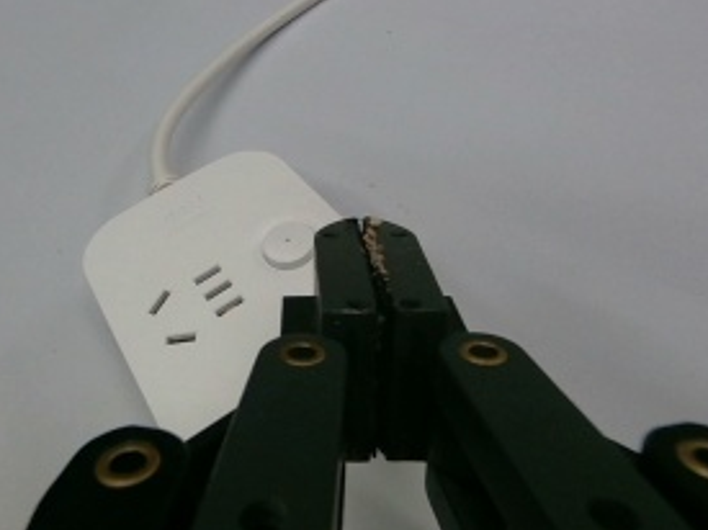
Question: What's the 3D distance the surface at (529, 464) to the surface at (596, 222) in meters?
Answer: around 0.145 m

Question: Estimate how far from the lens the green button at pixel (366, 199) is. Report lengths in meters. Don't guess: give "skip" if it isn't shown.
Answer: skip

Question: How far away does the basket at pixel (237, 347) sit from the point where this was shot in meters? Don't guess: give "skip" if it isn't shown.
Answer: skip

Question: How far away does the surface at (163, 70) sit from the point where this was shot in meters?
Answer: around 0.280 m

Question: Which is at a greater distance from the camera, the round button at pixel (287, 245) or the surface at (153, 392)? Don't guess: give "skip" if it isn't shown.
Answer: the round button at pixel (287, 245)

